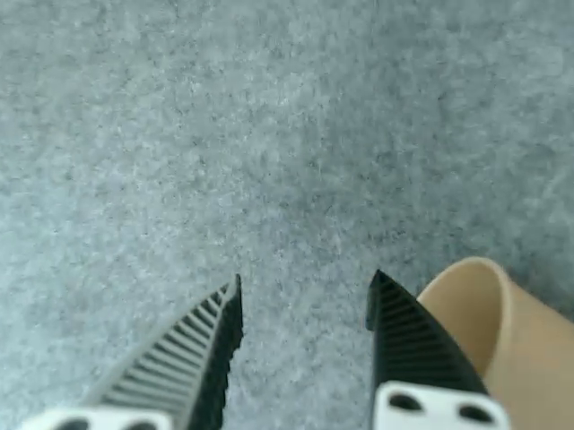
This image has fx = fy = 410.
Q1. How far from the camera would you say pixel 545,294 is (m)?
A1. 0.161

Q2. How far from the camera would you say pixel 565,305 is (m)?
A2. 0.160

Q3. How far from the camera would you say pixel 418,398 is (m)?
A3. 0.075

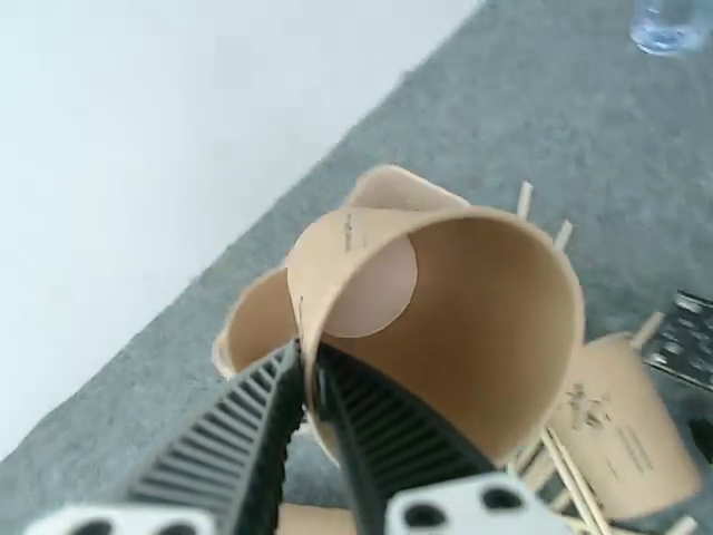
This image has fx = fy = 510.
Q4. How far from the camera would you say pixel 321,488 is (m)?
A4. 0.341

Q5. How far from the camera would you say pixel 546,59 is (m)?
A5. 0.435

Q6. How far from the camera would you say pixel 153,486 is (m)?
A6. 0.082

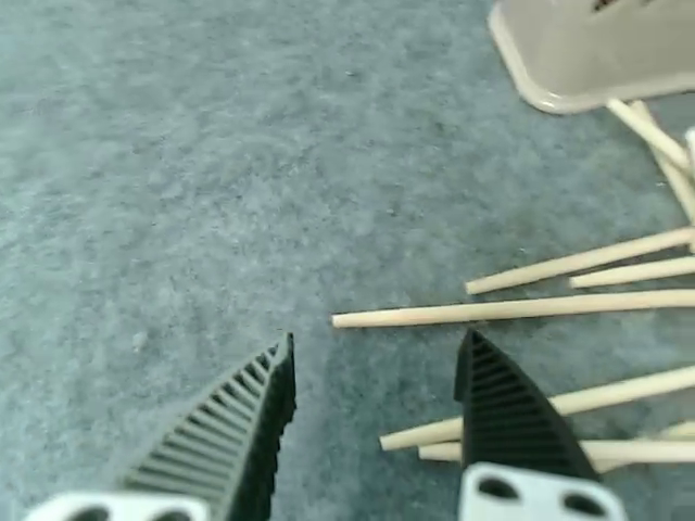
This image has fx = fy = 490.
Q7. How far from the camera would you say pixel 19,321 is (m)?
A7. 0.159

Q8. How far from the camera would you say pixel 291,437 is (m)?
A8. 0.145

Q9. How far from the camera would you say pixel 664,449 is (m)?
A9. 0.133

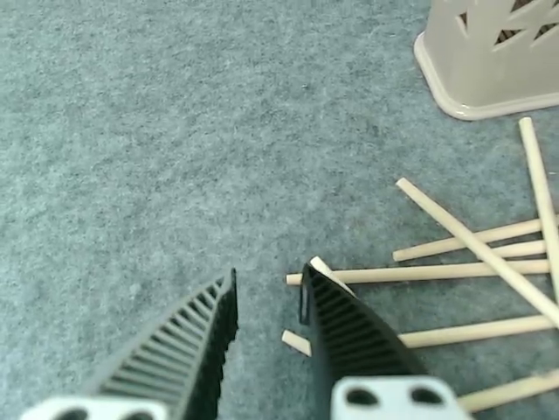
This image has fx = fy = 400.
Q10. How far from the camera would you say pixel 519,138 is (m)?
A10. 0.175

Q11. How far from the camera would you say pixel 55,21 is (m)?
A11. 0.222

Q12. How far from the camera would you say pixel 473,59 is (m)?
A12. 0.161

